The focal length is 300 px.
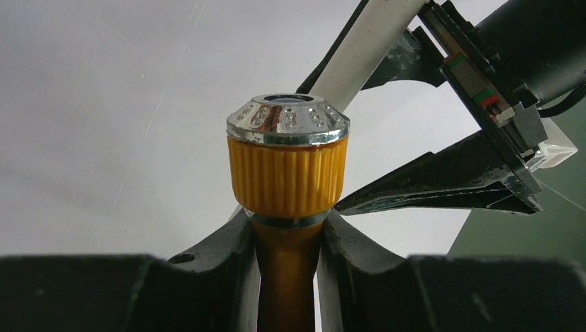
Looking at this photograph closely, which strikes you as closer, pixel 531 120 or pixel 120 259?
pixel 120 259

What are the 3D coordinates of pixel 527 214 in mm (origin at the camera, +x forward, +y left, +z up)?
(181, -145, -29)

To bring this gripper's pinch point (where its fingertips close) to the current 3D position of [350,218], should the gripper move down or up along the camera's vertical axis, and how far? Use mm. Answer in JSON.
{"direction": "down", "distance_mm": 90}

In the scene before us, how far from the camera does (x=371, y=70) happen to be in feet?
0.581

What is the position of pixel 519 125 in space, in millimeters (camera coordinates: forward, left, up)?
(149, -115, 21)

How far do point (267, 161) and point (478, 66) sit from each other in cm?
11.8

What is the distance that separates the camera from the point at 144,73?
47.2 centimetres

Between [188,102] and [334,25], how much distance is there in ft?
0.954

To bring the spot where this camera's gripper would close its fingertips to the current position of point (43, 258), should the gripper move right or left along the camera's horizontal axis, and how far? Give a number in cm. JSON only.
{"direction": "left", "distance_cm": 2.8}

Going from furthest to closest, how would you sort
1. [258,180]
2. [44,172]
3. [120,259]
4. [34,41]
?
[44,172] > [34,41] > [258,180] > [120,259]

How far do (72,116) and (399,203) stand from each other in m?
0.505

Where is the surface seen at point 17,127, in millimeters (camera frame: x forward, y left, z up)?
(444, 410, 59)

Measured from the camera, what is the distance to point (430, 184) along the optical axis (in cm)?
13.5

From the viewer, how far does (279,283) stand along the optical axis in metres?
0.101

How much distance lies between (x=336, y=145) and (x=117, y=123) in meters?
0.491

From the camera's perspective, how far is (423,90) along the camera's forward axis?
1.966ft

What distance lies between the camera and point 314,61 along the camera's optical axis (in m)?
0.538

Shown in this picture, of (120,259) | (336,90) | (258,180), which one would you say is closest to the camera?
(120,259)

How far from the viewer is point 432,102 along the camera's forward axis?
24.03 inches

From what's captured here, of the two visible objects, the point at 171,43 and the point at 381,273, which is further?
the point at 171,43

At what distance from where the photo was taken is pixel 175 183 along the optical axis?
1.700 ft

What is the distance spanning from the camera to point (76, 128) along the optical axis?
0.464 meters

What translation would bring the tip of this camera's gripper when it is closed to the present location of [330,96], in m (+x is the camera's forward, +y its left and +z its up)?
(0.035, -0.026, 0.060)

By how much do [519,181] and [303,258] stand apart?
0.105 metres

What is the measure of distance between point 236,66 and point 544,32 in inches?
17.20

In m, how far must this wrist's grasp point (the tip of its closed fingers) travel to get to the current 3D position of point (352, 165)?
0.462

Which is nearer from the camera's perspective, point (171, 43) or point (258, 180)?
point (258, 180)
